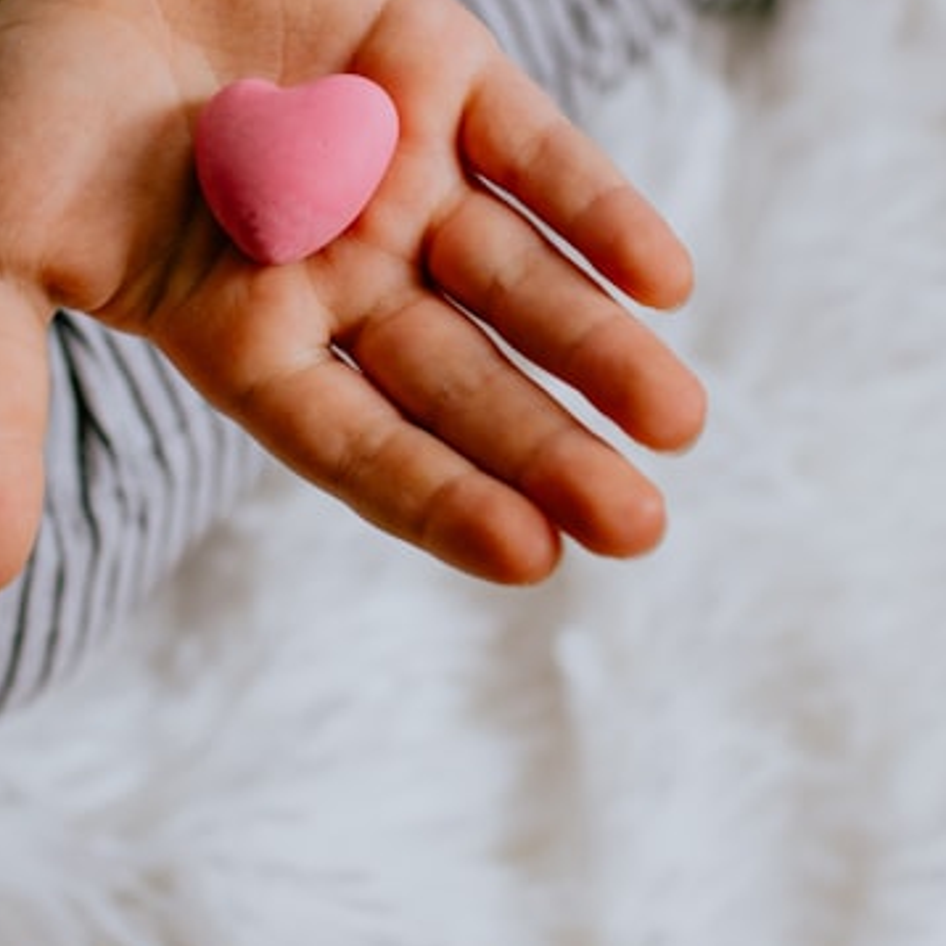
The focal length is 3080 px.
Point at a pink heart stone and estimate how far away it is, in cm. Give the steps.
Pixel: (294, 162)
Edges: (210, 207), (392, 107)
Size in the image = √((392 - 210)² + (207 - 107)²) = 208 px
Real size ≈ 2.8 cm
Distance from the camera = focal length · real size / size in the image = 3080 · 2.8 / 208 = 41.5 cm
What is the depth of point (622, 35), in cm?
58.1
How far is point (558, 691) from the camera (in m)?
0.538
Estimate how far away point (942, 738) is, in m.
0.533
